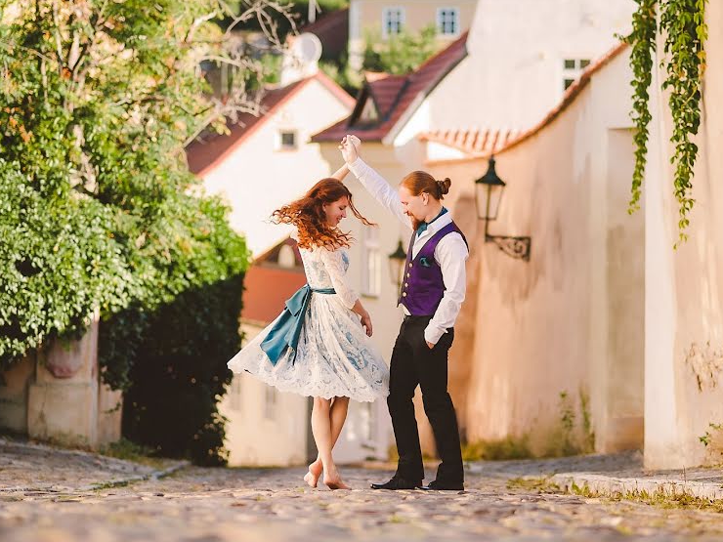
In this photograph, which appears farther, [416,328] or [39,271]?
[39,271]

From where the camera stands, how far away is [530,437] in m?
17.6

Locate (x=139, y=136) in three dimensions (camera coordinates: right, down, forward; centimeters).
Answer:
(-242, -147, 1625)

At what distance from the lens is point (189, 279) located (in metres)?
18.2

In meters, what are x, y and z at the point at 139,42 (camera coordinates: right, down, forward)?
(-2.33, -2.40, 15.70)

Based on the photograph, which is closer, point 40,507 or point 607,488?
point 40,507

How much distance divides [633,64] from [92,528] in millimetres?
7507

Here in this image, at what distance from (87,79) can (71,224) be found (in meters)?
1.74

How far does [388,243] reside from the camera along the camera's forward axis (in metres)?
28.3

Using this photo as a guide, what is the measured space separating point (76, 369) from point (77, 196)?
1.94 m

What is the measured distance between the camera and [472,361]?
22162 mm

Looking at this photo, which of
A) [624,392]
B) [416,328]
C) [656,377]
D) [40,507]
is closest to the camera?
[40,507]

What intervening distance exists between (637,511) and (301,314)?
8.71 feet

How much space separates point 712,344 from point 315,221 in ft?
11.3

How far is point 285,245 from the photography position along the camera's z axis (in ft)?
129

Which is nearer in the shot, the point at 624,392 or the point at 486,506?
the point at 486,506

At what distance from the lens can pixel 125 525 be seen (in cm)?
526

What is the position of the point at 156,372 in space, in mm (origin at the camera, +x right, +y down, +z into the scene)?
(-2650, 1316, 19354)

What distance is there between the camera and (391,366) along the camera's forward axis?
331 inches

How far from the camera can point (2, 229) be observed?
1420 cm

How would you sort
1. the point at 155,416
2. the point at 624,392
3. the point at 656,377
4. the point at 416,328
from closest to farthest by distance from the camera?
the point at 416,328 < the point at 656,377 < the point at 624,392 < the point at 155,416

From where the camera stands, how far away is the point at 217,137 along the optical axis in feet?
137

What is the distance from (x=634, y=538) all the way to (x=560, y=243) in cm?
1155
